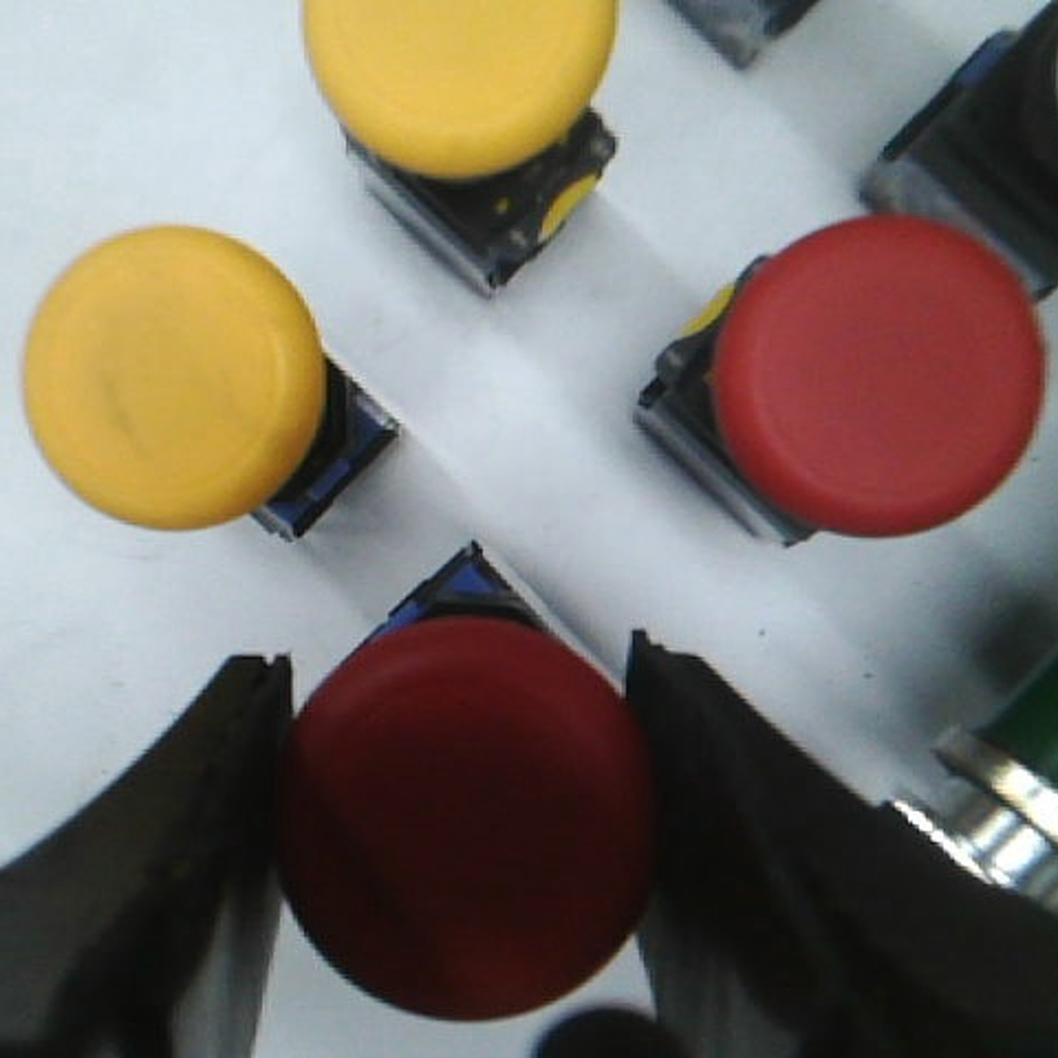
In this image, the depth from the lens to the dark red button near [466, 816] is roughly 0.102 meters.
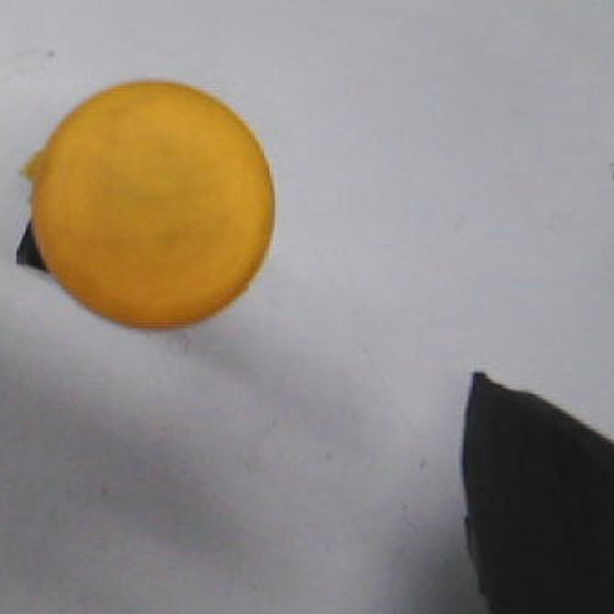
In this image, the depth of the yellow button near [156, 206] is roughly 0.140 meters.
